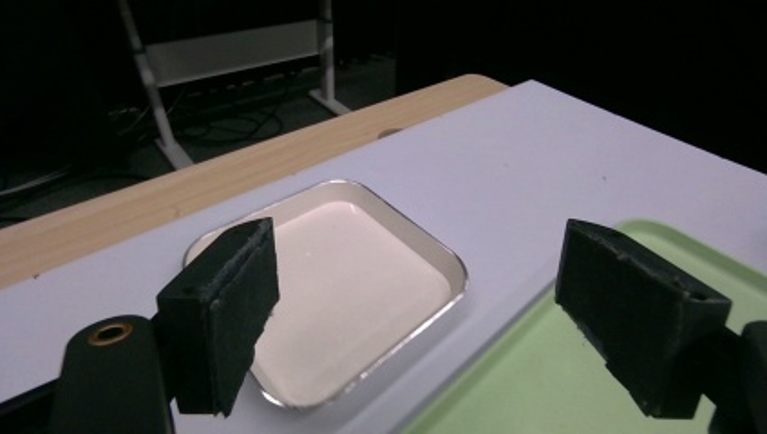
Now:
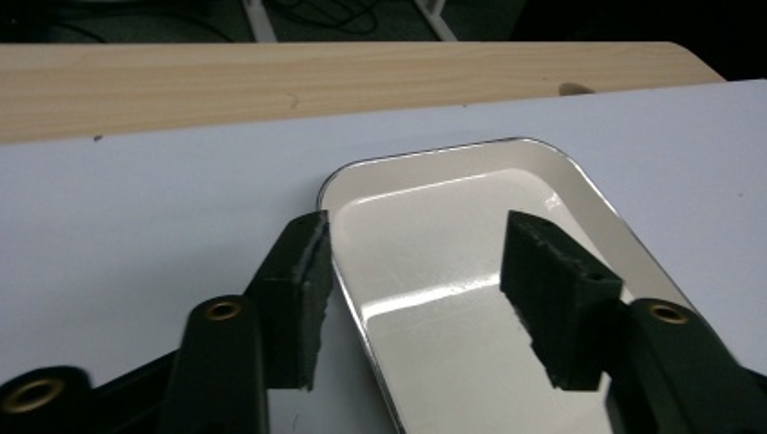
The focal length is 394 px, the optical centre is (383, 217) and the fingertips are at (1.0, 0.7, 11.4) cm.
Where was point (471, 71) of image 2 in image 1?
[306, 146]
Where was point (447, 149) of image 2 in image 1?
[270, 205]
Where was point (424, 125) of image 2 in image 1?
[263, 196]
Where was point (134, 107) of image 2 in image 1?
[60, 251]
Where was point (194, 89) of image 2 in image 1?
[102, 225]
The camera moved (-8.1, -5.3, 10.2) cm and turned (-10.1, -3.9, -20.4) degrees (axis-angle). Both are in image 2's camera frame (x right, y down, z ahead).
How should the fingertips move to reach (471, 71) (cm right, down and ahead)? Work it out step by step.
Match in image 1: (306, 146)
Lens distortion: small
Without the rotation = (306, 146) rotated by (10.1, 3.9, 20.4) degrees = (373, 54)
Disparity in x = 373 - 471 = -98 px
Pixels from centre = 373 - 383 = -10 px
Depth = (focal length * move right - pixels from centre * move ahead) / disparity = (394 * (-8.1) - (-10) * 10.2) / (-98) = (-3191.4 - (-102)) / (-98) = -3089.4 / (-98) = 31.5 cm
Right of the camera = (x - centre x) * depth / focal length = (471 - 383) * 31.5 / 394 = 7.0 cm
Down from the camera = (y - centre y) * depth / focal length = (71 - 217) * 31.5 / 394 = -11.7 cm
From the fingertips = (right, down, depth) - fingertips = (7.0, -11.7, 31.5) - (1.0, 0.7, 11.4) = (6.0, -12.4, 20.1) cm
If I closed now, would that point be between the fingertips? no
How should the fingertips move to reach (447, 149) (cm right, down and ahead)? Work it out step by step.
Match in image 1: (270, 205)
Lens distortion: small
Without the rotation = (270, 205) rotated by (10.1, 3.9, 20.4) degrees = (319, 102)
Disparity in x = 319 - 447 = -128 px
Pixels from centre = 319 - 383 = -64 px
Depth = (focal length * move right - pixels from centre * move ahead) / disparity = (394 * (-8.1) - (-64) * 10.2) / (-128) = (-3191.4 - (-652.8)) / (-128) = -2538.6 / (-128) = 19.8 cm
Right of the camera = (x - centre x) * depth / focal length = (447 - 383) * 19.8 / 394 = 3.2 cm
Down from the camera = (y - centre y) * depth / focal length = (149 - 217) * 19.8 / 394 = -3.4 cm
From the fingertips = (right, down, depth) - fingertips = (3.2, -3.4, 19.8) - (1.0, 0.7, 11.4) = (2.2, -4.1, 8.4) cm
If I closed now, would that point be between the fingertips? no
